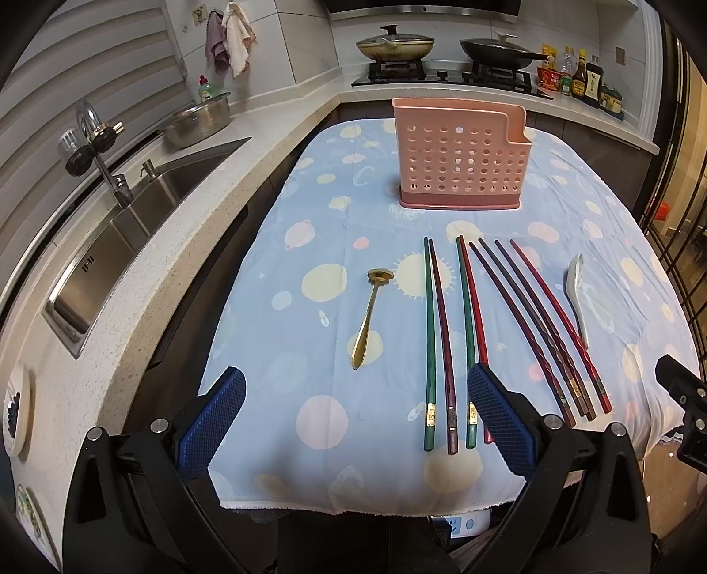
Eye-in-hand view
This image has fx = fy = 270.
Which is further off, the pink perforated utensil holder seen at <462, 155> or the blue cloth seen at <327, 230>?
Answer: The blue cloth.
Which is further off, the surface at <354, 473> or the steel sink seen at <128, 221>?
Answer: The steel sink seen at <128, 221>.
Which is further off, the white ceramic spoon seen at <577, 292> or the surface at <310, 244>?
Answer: The surface at <310, 244>.
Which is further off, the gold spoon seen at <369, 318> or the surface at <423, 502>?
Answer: The gold spoon seen at <369, 318>.
